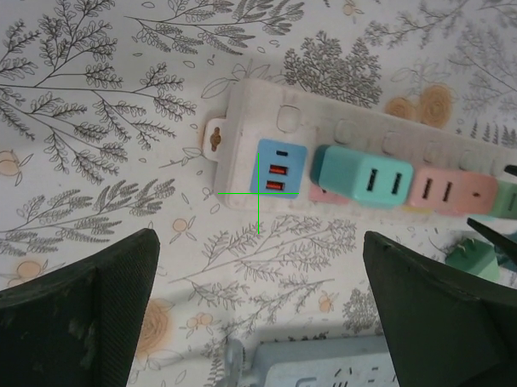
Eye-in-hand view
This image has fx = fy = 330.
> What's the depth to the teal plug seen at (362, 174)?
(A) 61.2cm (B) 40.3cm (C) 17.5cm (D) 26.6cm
C
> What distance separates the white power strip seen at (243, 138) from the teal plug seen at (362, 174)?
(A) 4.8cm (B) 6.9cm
B
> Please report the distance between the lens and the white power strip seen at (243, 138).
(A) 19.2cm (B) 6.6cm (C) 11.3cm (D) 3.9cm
A
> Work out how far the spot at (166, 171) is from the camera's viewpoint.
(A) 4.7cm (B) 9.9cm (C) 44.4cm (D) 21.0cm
D
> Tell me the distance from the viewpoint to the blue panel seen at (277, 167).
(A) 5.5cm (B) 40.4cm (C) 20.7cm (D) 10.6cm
C
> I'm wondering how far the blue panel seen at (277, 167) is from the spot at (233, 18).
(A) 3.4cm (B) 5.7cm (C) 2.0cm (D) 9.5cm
D
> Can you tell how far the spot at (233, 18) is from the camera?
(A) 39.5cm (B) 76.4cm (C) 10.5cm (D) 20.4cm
D
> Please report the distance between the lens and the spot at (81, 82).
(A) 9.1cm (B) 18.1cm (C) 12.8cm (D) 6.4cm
B
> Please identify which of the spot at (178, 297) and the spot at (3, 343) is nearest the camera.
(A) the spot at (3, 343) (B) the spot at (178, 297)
A
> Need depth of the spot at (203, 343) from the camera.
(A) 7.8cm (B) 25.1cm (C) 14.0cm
B
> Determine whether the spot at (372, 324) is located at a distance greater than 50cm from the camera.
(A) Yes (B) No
B
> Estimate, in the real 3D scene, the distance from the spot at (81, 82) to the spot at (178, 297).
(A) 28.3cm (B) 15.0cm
B
